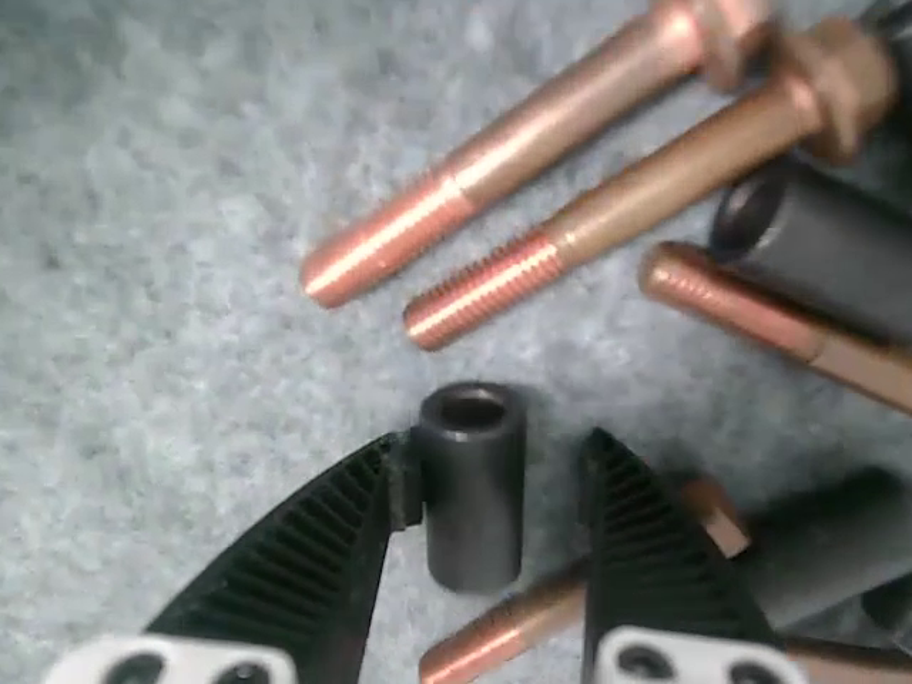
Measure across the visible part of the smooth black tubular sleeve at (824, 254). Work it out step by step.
True size ≈ 1.8 cm
Edge pixels: (800, 304), (856, 190)
Size in pixels = sqrt((856 - 800)^2 + (304 - 190)^2) = 127 px
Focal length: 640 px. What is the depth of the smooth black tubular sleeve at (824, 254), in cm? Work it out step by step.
Depth = focal length * true size / size in pixels = 640 * 1.8 / 127 = 9.1 cm
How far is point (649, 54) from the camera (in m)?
0.087
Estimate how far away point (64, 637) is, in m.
0.140
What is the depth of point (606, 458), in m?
0.113
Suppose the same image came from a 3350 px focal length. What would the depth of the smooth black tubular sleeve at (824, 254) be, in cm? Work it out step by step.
Depth = focal length * true size / size in pixels = 3350 * 1.8 / 127 = 47.5 cm
